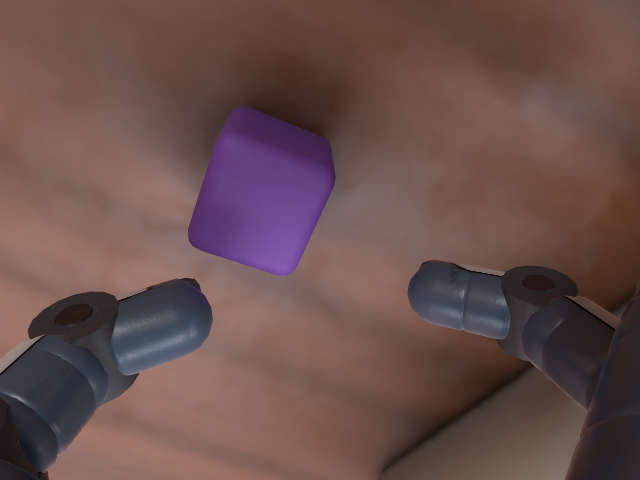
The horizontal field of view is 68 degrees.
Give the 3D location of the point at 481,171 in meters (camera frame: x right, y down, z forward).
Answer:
(0.055, -0.023, 0.162)

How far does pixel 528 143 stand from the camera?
0.16 meters

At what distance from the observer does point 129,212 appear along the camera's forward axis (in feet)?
0.54

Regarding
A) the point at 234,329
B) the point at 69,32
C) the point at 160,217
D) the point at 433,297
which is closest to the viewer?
the point at 433,297

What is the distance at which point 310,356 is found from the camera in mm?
201

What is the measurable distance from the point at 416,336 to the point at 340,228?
0.06m

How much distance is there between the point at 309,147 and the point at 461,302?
2.35 inches

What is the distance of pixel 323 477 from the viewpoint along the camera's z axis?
24.2 centimetres

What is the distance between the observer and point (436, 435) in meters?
0.22

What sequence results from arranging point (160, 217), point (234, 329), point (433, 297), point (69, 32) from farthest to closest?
point (234, 329) → point (160, 217) → point (69, 32) → point (433, 297)

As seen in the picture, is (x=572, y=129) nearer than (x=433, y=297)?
No

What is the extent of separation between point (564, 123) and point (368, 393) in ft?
0.44

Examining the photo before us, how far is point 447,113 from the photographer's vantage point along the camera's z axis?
0.499 ft

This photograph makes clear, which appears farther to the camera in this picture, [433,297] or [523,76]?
[523,76]

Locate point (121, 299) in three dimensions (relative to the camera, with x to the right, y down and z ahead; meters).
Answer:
(-0.047, 0.014, 0.113)

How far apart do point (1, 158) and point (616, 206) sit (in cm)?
21.2

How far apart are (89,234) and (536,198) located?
0.524 ft

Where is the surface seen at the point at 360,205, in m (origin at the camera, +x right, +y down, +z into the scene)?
(0.014, -0.012, 0.167)

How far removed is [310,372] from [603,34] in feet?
0.53

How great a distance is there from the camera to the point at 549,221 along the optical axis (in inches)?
6.80

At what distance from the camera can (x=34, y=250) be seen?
0.565 ft

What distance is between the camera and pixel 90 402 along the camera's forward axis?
9.9cm

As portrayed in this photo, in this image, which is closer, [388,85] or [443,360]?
[388,85]
